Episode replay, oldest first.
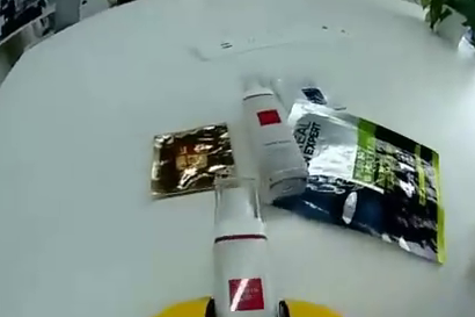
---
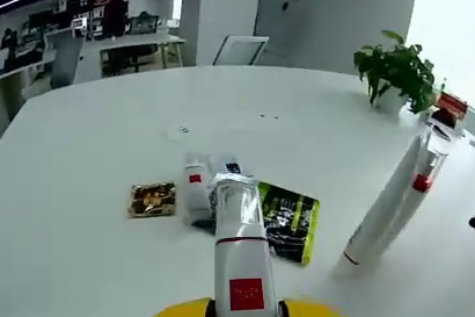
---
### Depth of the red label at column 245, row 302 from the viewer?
About 98 mm.

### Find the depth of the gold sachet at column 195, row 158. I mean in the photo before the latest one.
About 190 mm.

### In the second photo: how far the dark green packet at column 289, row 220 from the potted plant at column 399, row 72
About 798 mm.

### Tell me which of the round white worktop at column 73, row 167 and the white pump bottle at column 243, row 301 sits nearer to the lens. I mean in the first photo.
The white pump bottle.

